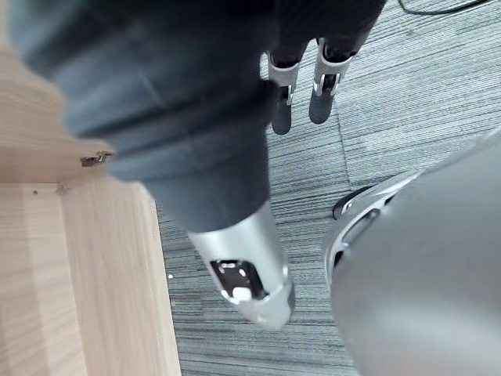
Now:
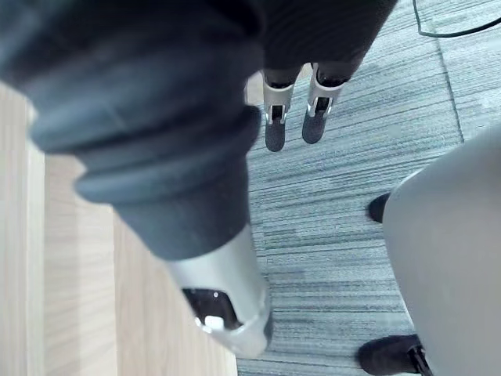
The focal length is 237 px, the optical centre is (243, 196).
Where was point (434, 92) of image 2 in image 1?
[325, 133]
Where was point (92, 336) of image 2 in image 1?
[58, 347]
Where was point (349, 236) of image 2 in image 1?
hidden
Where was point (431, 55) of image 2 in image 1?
hidden
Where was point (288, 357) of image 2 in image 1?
[217, 359]
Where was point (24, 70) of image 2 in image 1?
on the gripper
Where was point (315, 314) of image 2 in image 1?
[237, 325]
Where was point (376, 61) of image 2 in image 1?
hidden
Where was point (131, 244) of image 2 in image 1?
[85, 266]
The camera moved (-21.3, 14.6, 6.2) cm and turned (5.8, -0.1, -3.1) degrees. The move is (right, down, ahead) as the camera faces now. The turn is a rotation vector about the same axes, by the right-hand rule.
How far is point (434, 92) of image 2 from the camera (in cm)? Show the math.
In image 1: (325, 133)
Lens distortion: small
Without the rotation = (325, 133) rotated by (-5.8, 0.1, 3.1) degrees = (326, 162)
Parallax in x = 326 - 434 = -108 px
Pixels from centre = 326 - 243 = 83 px
Depth = (focal length * move right - pixels from centre * move ahead) / parallax = (237 * (-21.3) - 83 * 6.2) / (-108) = (-5048.1 - 514.6) / (-108) = -5562.7 / (-108) = 51.5 cm
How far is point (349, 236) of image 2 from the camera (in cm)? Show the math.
In image 1: hidden, so can't triangulate
Depth by eye ≈ 55.6 cm
